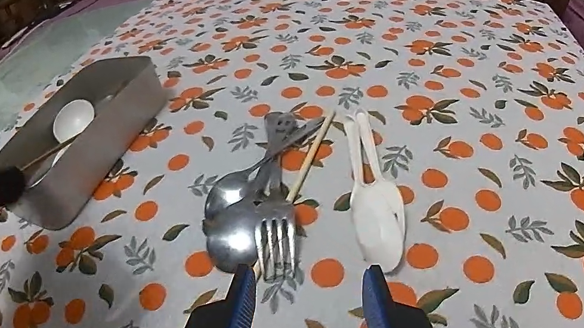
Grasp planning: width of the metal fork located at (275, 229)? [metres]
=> 0.024
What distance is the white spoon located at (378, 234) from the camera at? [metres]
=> 0.221
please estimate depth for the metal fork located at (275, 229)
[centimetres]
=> 23.8
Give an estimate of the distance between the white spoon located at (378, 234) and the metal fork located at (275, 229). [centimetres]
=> 6.6
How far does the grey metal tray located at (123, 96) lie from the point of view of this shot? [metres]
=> 0.320
